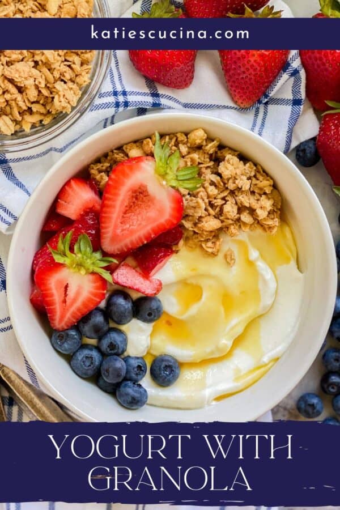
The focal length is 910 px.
Operator: Length of the strawberry at (144, 199)? Roughly is fine. Answer in a sentence.
Robot: It's about 55 mm long.
Operator: is the strawberry at (144, 199) thinner than 60 mm across
Yes or no?
Robot: yes
Operator: Measure longest side of the whole strawberry at (251, 66). Roughly is fine. Tell me briefly.
Robot: Estimated 51 mm.
Operator: How far into the scene is the strawberry at (144, 199), counting from the camera? Roughly is fine. Answer in a sentence.
Robot: It's roughly 416 mm from the lens.
Operator: The green strawberry stem at (81, 256) — real length? Roughly is fine. Tell me briefly.
Robot: 33 mm or so.
